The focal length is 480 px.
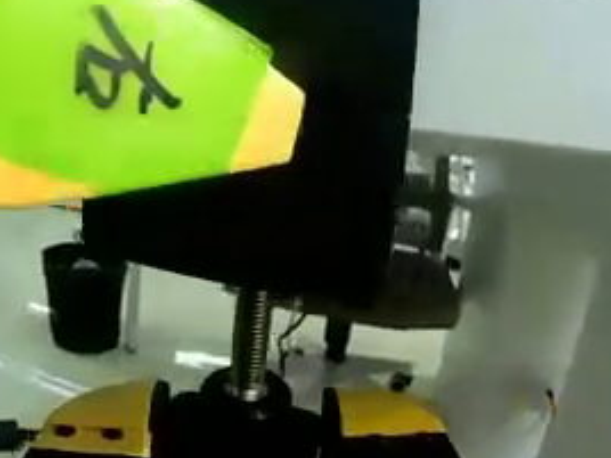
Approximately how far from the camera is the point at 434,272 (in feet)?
3.545

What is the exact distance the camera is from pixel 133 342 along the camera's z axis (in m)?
1.376

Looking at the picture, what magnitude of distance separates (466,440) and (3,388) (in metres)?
1.066

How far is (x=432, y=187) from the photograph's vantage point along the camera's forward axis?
4.145 feet

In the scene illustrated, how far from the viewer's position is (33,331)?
1324mm

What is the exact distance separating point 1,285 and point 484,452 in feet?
5.620

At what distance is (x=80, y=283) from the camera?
1259 mm

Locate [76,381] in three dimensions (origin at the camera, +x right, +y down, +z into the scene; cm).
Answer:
(-58.8, 42.8, 113.5)

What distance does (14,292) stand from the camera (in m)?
1.557

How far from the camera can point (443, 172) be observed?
49.27 inches

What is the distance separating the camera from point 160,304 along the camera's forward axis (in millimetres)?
1755

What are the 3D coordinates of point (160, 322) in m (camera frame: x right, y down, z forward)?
(-0.491, 0.336, 1.603)

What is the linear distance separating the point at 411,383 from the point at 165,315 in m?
0.877

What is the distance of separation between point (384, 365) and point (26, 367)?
3.441 feet

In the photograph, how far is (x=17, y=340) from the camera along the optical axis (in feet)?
4.084

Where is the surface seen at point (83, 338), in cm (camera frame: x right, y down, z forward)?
(-63.8, 34.3, 128.9)
